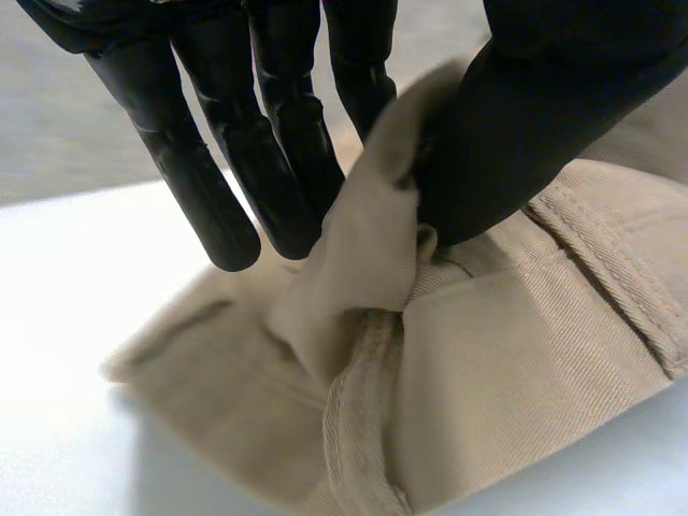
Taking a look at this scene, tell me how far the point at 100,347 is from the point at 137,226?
169 millimetres

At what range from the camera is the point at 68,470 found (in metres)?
0.31

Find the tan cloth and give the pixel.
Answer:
(367, 246)

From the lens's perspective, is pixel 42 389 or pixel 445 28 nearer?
pixel 42 389

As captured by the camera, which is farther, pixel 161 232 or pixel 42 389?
pixel 161 232

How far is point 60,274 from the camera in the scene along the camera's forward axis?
17.12 inches

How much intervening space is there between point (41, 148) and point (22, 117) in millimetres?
39

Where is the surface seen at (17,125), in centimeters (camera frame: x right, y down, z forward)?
(-39.9, -16.6, 51.0)

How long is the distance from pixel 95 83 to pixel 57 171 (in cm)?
12.4

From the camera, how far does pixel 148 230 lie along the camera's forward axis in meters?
0.49

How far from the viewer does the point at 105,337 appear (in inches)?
15.04

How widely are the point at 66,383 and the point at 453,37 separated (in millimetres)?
656

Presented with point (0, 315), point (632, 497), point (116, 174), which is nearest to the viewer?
point (632, 497)

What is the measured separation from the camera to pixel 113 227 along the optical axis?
0.49 m

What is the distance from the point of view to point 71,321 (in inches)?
15.52

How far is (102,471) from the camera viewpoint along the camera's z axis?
0.31 m

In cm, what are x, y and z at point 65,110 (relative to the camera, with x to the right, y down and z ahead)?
(-34.7, -18.8, 51.8)

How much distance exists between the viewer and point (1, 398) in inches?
13.68
